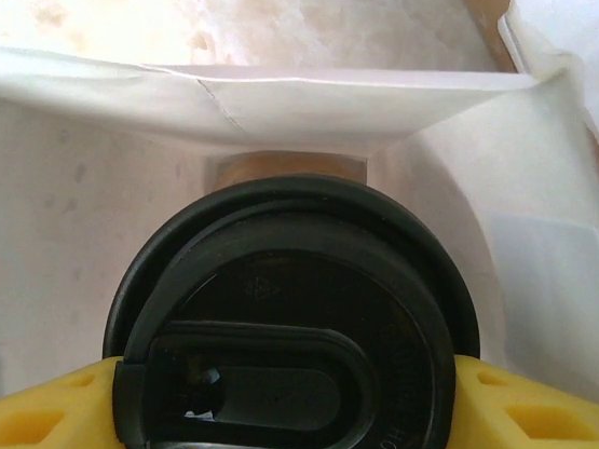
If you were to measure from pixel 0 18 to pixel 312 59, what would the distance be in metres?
0.238

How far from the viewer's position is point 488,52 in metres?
0.322

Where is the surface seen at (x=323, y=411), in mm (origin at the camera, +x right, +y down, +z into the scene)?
(5, 37, 84)

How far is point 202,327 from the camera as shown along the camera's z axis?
0.083 meters

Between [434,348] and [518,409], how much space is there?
17 millimetres

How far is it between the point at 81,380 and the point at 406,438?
6.5cm

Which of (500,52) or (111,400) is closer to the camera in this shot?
(111,400)

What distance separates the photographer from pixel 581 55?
10.45 inches

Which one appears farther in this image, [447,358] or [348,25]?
[348,25]

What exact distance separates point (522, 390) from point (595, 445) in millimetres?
16

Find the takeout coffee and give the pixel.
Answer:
[284,326]

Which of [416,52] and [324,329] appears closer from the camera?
[324,329]

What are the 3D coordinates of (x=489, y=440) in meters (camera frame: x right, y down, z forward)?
(0.031, 0.036, 0.071)

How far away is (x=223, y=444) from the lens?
83 mm

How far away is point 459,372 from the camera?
0.085 m

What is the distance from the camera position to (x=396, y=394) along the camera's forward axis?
0.278 feet

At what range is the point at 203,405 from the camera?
84 millimetres

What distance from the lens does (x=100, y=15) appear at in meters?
0.312
